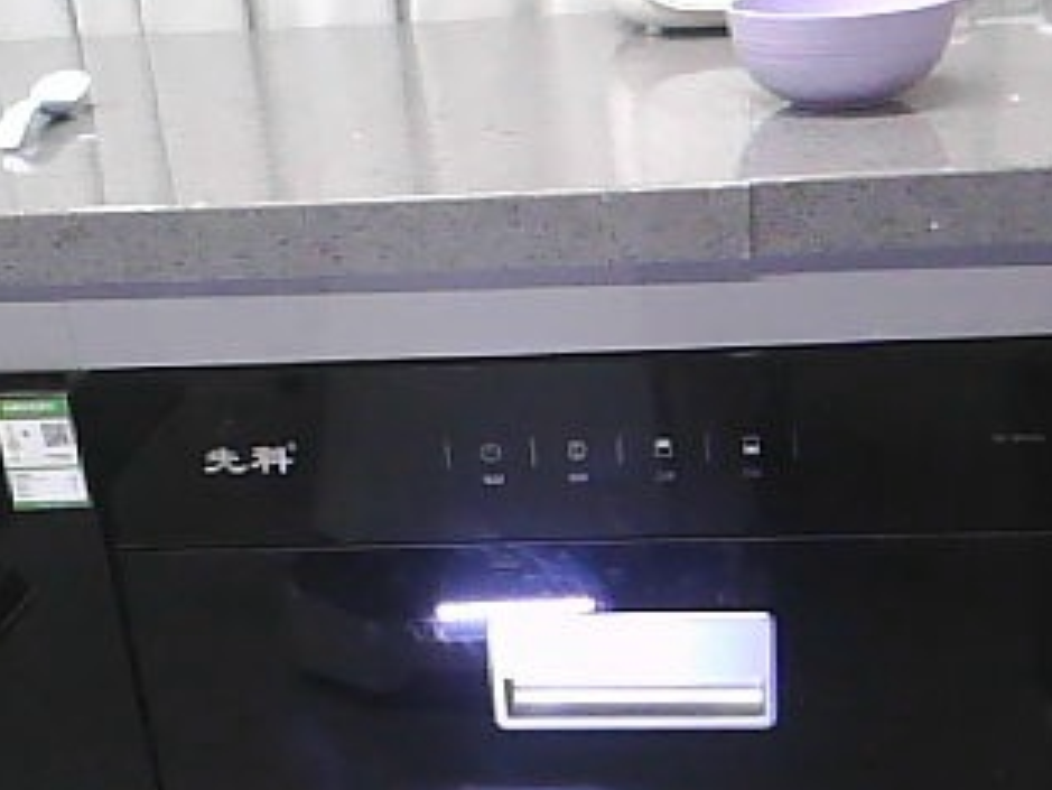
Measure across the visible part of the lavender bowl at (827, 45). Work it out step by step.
True span ≈ 11.6 cm
Opposite edges: (734, 45), (942, 45)
Span in pixels = 942 - 734 = 208 px
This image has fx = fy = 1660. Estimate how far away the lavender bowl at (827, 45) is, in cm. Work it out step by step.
Depth = focal length * true span / span in pixels = 1660 * 11.6 / 208 = 92.6 cm
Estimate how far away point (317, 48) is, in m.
1.322
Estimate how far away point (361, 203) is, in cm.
84.2
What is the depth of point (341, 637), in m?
0.963
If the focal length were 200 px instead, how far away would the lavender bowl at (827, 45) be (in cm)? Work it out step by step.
Depth = focal length * true span / span in pixels = 200 * 11.6 / 208 = 11.2 cm
